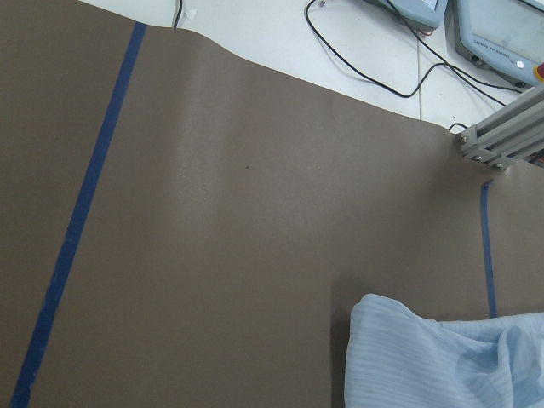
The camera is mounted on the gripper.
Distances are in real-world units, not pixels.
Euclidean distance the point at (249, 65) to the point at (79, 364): 30 centimeters.
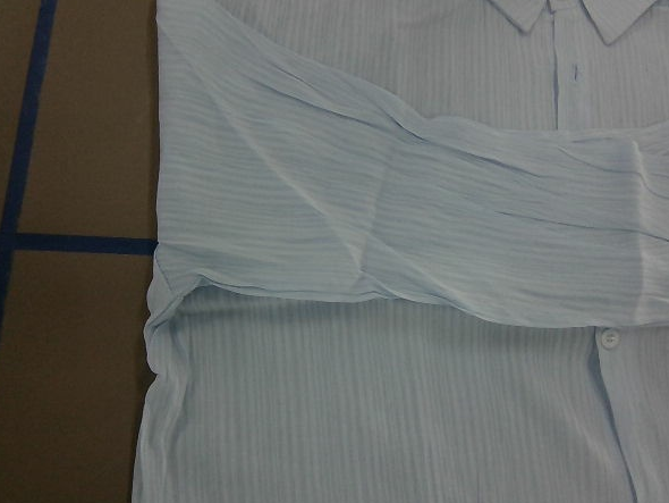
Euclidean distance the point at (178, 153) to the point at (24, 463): 19 centimeters.
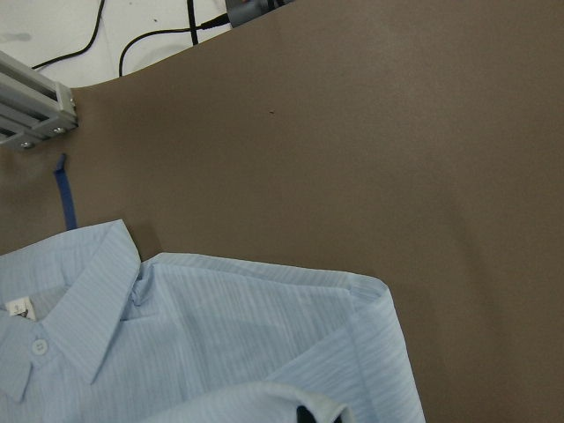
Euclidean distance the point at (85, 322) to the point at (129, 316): 4 centimeters.
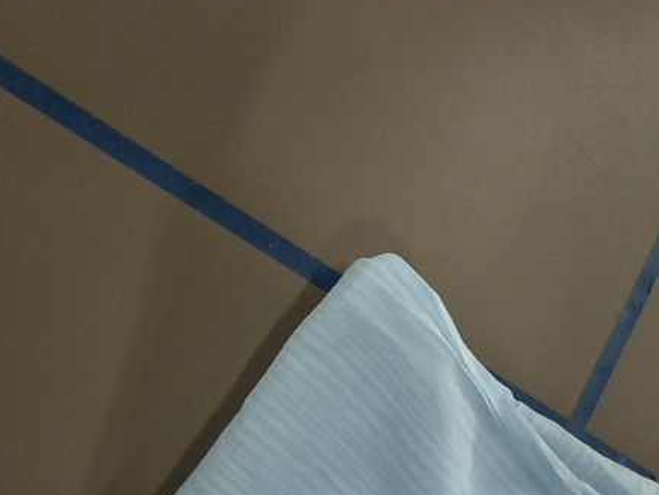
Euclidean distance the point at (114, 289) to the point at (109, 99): 8 centimeters.
